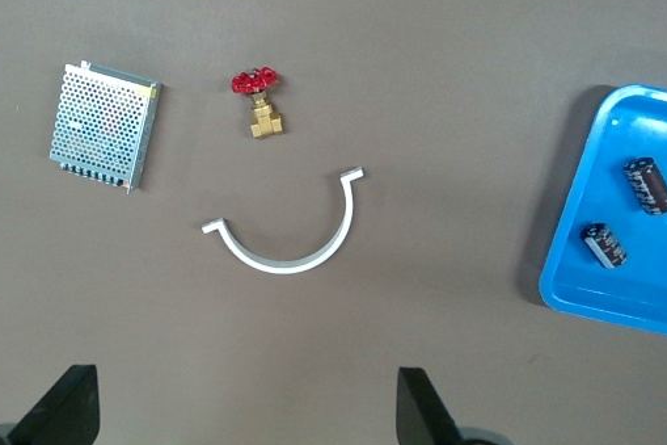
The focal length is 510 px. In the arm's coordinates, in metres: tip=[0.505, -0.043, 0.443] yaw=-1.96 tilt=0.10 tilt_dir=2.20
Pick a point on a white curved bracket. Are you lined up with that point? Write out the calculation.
White curved bracket: at (282, 268)
Spot straight below the gripper: (290, 190)
Offset right in the picture ≈ -0.010 m
Offset up in the picture ≈ -0.091 m
Picture right, in the arm's axes = (cos(yaw), sin(yaw)) = (cos(-1.96), sin(-1.96)) = (-0.379, -0.925)
Picture up, in the arm's axes = (-sin(yaw), cos(yaw)) = (0.925, -0.379)
Move = offset right × picture right + offset up × picture up = -0.010 × (-0.379, -0.925) + (-0.091) × (0.925, -0.379) = (-0.080, 0.044) m
Goal = tip + move = (0.505, -0.043) + (-0.080, 0.044) = (0.425, 0.001) m
Distance to move = √((-0.080)² + 0.044²) = 0.091 m
Lined up (within 0.02 m)? 0.091 ≥ 0.02, so no
